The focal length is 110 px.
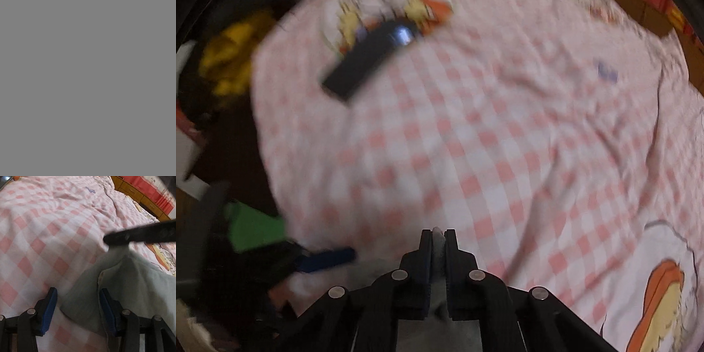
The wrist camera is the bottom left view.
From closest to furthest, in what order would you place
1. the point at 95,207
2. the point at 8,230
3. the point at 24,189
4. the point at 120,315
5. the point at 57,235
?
the point at 120,315 < the point at 8,230 < the point at 57,235 < the point at 24,189 < the point at 95,207

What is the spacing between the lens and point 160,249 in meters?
0.444

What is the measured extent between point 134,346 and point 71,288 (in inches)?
3.41

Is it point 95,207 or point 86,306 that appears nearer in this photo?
point 86,306

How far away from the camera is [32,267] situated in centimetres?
10.3

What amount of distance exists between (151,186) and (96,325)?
2949mm

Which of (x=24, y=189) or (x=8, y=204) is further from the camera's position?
(x=24, y=189)

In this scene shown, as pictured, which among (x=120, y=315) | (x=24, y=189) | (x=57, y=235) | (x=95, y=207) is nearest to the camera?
(x=120, y=315)

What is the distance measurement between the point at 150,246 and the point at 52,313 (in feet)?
1.206

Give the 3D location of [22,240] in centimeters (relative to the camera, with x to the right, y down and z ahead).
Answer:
(-7.1, -2.6, 10.4)

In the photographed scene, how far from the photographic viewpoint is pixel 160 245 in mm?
448

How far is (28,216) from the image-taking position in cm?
11.9

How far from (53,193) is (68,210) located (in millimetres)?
108

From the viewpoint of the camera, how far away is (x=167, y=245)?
0.539m

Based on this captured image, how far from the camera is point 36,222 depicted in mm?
124

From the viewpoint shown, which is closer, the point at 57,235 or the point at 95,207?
the point at 57,235

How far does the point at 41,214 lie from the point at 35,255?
0.233 feet

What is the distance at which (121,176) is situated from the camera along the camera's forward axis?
1800 mm

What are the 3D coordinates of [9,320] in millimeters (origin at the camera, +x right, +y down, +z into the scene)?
(-56, 42, 58)

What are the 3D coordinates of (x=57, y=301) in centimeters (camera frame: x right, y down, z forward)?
(-3.1, 4.0, 10.7)

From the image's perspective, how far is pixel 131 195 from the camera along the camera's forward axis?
1820 mm

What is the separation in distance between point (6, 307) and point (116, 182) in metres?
2.391

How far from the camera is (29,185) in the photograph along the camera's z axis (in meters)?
0.199
